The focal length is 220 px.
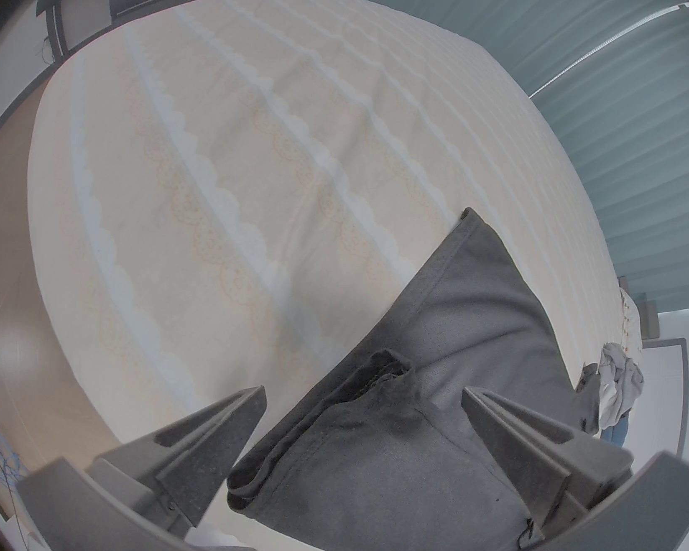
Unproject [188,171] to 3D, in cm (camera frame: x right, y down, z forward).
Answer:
(-10.1, -6.7, 11.6)

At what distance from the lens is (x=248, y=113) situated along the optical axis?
13.7 centimetres

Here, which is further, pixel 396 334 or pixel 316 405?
pixel 396 334

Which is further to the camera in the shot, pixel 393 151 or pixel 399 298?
pixel 393 151

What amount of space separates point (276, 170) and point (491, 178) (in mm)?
257

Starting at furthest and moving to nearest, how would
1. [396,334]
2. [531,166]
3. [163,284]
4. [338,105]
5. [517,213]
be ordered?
[531,166] → [517,213] → [338,105] → [396,334] → [163,284]

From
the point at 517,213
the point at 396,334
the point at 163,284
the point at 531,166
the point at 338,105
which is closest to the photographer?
the point at 163,284

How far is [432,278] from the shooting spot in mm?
155

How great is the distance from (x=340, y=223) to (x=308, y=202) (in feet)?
0.08

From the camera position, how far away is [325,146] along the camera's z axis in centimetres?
15.3

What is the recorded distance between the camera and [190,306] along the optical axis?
104 millimetres

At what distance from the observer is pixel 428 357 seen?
13.9 centimetres

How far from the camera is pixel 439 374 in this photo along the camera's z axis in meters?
0.14

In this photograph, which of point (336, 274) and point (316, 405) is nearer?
point (316, 405)

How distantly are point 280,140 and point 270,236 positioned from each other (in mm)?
77

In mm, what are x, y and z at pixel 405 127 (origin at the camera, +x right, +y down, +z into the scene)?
(59, -151, 191)

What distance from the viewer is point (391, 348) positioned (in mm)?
132

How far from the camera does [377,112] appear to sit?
0.18m

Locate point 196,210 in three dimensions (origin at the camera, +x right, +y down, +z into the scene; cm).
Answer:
(-8.8, -3.9, 11.4)

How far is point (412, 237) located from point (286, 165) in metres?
0.11

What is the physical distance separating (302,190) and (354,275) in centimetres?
6.6

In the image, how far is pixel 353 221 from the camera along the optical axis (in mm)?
147

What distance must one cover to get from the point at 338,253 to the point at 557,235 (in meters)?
0.42
